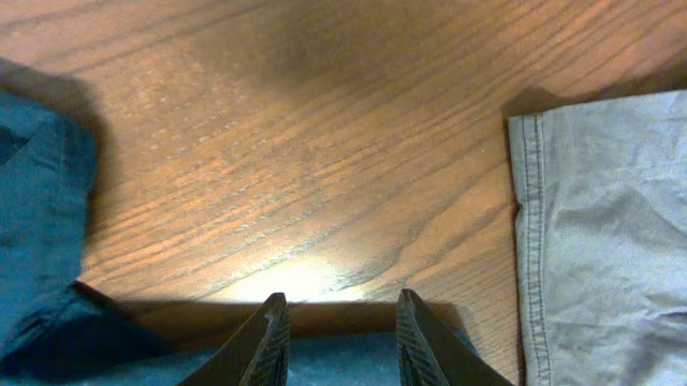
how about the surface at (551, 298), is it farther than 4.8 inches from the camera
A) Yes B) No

A

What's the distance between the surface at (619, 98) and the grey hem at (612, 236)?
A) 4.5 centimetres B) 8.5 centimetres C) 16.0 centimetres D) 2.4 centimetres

B

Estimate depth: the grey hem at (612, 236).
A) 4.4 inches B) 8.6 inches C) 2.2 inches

B

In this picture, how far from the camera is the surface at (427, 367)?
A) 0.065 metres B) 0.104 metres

A

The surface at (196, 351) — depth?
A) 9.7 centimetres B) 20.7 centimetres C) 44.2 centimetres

B

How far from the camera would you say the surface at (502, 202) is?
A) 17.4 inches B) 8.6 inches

B

